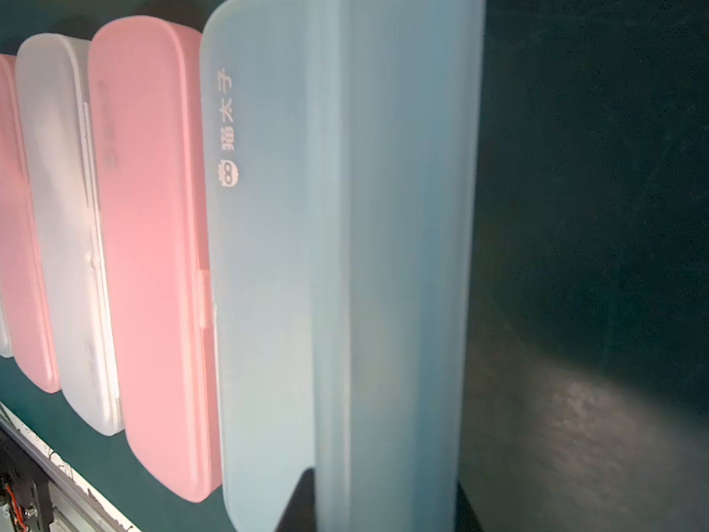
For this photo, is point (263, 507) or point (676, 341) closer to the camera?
point (676, 341)
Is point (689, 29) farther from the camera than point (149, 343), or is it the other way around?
point (149, 343)
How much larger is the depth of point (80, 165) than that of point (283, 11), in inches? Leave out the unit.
3.5
